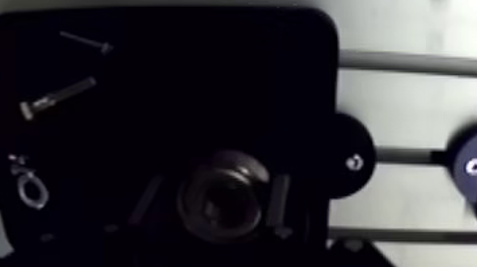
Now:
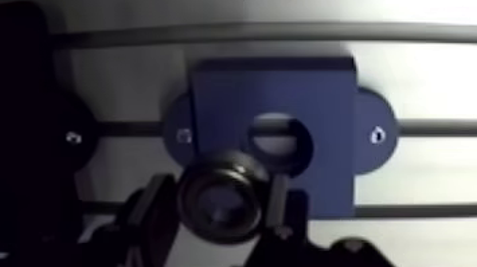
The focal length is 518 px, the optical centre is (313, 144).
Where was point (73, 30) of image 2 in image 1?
[367, 49]
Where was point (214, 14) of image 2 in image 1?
out of view
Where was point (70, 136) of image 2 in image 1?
[352, 161]
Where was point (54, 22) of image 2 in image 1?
[345, 37]
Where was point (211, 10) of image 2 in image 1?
out of view
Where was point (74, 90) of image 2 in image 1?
[354, 112]
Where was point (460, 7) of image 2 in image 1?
out of view
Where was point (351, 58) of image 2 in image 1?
out of view
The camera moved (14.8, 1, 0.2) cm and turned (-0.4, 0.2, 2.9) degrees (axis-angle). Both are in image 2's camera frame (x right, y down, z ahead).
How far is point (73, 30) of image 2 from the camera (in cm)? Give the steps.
Match in image 1: (367, 49)
Lens distortion: too large to triangulate
Depth ≈ 24.1 cm
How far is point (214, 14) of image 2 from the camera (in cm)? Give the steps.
Match in image 1: out of view, so can't triangulate
Depth ≈ 23.9 cm
